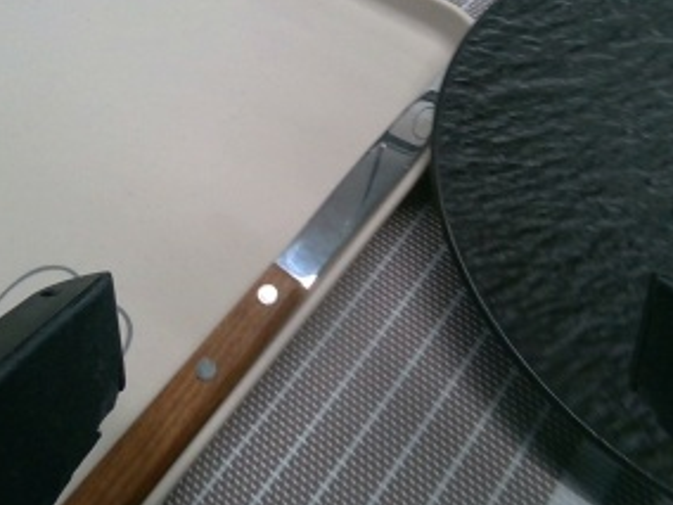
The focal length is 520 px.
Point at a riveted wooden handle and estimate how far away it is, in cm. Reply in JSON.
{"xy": [103, 503], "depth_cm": 12.9}
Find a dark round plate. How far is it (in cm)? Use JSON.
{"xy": [631, 117], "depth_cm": 17.2}
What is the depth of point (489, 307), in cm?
13.5
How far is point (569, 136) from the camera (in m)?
0.168
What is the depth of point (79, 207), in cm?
18.2
